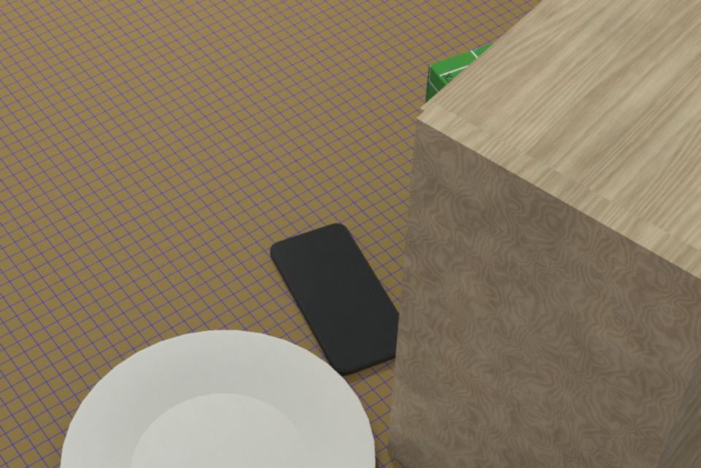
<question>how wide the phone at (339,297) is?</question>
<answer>roughly 71 millimetres</answer>
